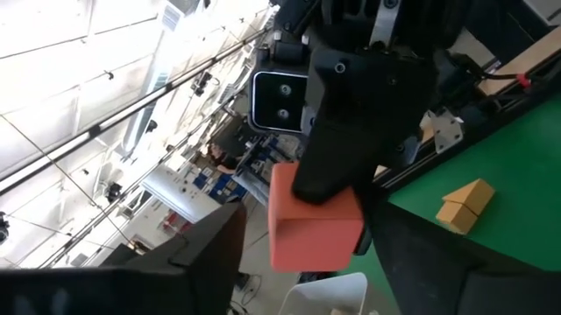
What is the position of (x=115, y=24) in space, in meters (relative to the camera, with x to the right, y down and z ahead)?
(-1.889, -1.525, 3.163)

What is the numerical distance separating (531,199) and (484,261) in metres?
0.359

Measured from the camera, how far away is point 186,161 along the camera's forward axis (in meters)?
4.998

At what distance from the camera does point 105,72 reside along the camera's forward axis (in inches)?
134.96

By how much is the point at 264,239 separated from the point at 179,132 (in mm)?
2331

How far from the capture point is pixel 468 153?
46.1 cm

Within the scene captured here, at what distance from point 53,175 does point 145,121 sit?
4.701 feet

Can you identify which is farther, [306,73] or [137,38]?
[137,38]

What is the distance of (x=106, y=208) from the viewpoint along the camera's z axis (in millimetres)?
4499

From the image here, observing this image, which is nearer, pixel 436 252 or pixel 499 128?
pixel 436 252

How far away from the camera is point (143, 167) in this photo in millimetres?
4717

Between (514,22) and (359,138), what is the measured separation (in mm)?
825

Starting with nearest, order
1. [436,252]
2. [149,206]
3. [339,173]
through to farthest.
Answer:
[436,252] < [339,173] < [149,206]

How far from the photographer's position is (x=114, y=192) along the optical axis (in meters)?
4.602

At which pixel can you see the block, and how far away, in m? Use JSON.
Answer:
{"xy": [312, 229], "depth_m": 0.096}

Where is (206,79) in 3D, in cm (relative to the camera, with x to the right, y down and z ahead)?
(-131.7, -139.5, 487.5)

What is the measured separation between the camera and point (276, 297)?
266.0cm

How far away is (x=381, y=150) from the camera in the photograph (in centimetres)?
11.3
